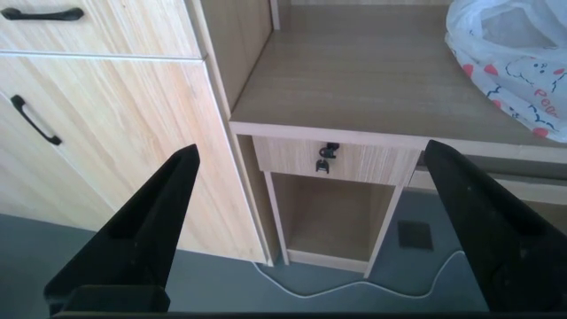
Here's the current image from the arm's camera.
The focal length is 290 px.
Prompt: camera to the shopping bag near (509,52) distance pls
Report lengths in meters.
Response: 0.432 m.

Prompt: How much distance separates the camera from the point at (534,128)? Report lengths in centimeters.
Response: 41.7 cm.

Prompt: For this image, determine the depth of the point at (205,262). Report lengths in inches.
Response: 40.1 in.

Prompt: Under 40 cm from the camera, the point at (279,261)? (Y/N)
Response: N.

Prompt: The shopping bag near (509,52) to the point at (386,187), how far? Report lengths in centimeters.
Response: 36.3 cm.

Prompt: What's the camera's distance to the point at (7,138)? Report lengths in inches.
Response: 25.6 in.

